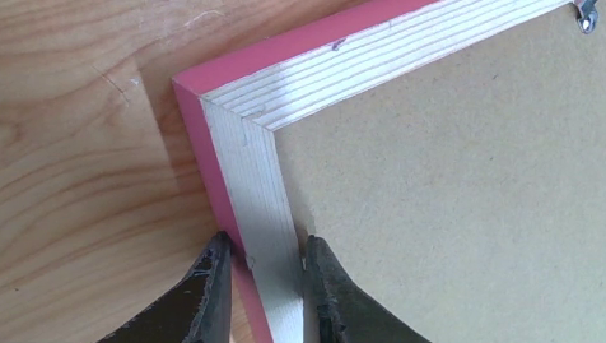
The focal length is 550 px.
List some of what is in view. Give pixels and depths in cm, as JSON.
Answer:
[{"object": "board", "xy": [551, 191], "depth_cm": 21.2}]

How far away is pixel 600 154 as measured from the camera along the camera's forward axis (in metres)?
0.218

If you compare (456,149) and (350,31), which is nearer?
(350,31)

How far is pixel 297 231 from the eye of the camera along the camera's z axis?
0.507ft

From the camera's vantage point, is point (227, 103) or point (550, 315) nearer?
point (227, 103)

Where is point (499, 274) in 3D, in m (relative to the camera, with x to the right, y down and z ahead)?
(0.075, 0.040, 0.214)

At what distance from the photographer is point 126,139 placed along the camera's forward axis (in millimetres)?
127

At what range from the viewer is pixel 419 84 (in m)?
0.158

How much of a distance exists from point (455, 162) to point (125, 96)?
105 millimetres

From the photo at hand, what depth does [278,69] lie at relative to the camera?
0.412ft

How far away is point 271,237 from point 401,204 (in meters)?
0.048

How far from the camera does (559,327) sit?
25.3 centimetres

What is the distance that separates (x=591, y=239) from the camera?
0.782ft

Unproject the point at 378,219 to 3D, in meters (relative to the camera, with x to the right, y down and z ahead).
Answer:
(0.023, 0.015, 0.170)

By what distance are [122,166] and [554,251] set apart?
0.179m

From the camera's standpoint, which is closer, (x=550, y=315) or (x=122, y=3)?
(x=122, y=3)

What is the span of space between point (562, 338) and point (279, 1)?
0.211 meters

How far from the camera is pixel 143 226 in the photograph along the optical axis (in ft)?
0.450
